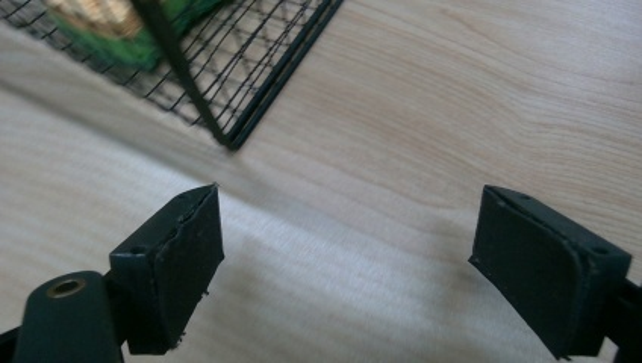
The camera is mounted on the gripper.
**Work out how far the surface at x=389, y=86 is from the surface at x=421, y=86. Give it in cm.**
1.3

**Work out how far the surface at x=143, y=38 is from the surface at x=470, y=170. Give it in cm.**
13.8

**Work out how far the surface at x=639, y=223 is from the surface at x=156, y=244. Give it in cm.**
15.0

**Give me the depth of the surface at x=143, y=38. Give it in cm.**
13.1

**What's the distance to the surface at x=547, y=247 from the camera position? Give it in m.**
0.066

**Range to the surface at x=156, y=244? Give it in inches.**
2.4

